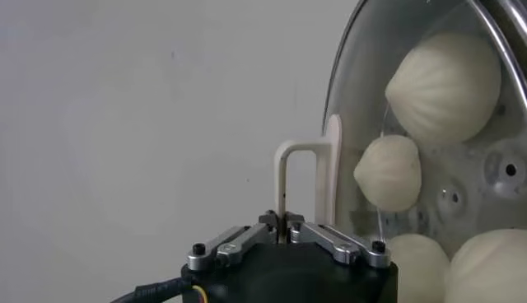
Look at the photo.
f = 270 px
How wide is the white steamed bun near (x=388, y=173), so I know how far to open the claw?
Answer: 60 millimeters
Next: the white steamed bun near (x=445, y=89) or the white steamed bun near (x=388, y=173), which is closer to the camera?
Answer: The white steamed bun near (x=445, y=89)
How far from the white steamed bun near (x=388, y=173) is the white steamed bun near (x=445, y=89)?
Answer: 95 millimeters
